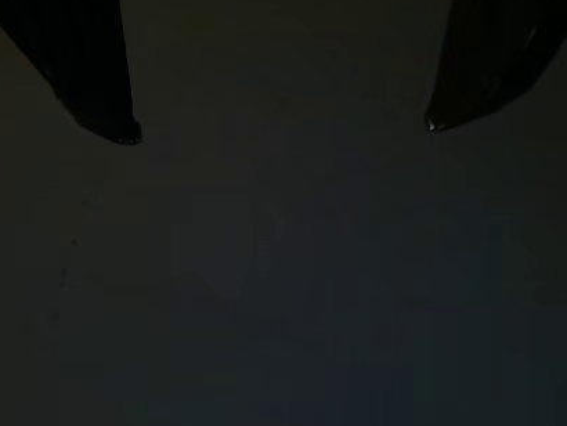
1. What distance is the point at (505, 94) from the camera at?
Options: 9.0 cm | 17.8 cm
9.0 cm
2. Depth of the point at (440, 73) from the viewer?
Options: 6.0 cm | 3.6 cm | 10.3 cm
10.3 cm
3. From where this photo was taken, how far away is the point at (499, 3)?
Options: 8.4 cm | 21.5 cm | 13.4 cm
8.4 cm
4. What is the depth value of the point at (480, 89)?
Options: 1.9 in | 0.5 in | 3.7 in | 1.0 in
3.7 in
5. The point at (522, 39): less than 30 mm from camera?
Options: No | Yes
No
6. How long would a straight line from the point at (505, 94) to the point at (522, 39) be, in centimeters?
1.1 cm
